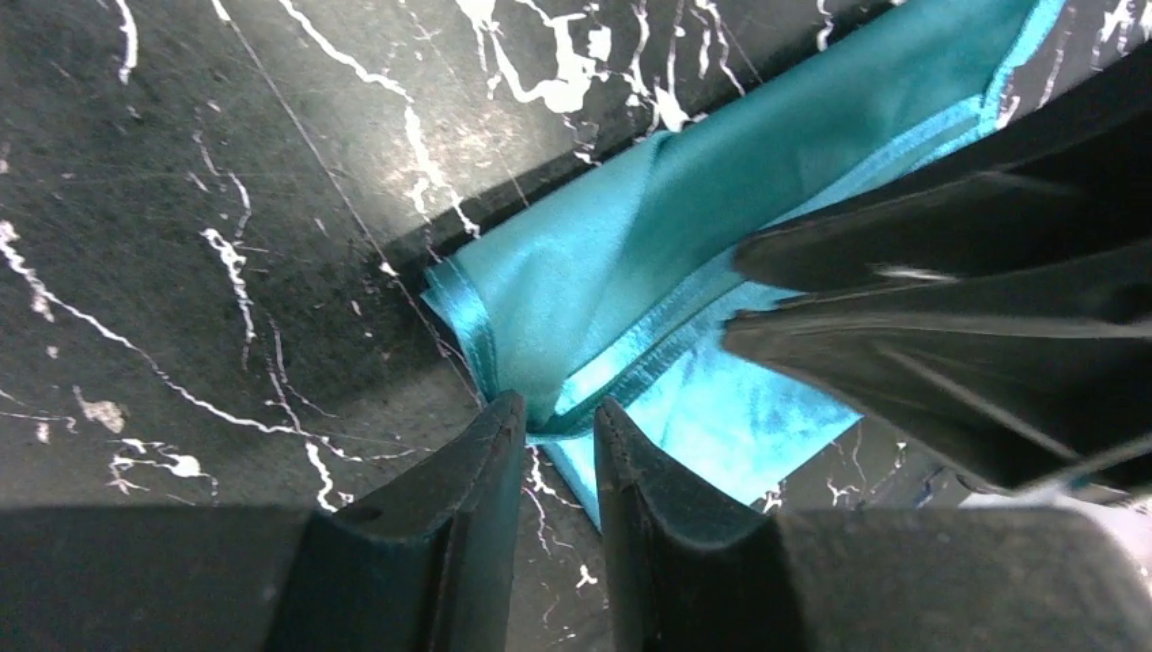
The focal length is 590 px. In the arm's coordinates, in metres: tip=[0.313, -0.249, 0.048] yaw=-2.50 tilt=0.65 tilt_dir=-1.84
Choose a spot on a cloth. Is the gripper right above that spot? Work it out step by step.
Cloth: at (586, 299)
Going straight down, the gripper lands at: (538, 383)
Error right in the picture ≈ 0.015 m
Error up in the picture ≈ 0.021 m
Picture right, in the arm's axes = (cos(yaw), sin(yaw)) = (cos(-2.50), sin(-2.50)) = (-0.801, -0.598)
Picture up, in the arm's axes = (-sin(yaw), cos(yaw)) = (0.598, -0.801)
Move = error right · picture right + error up · picture up = 0.015 · (-0.801, -0.598) + 0.021 · (0.598, -0.801) = (0.001, -0.026) m
Goal = tip + move = (0.313, -0.249) + (0.001, -0.026) = (0.314, -0.275) m
Distance to move = √(0.001² + (-0.026)²) = 0.026 m
Lined up (within 0.02 m)? 0.026 ≥ 0.02, so no
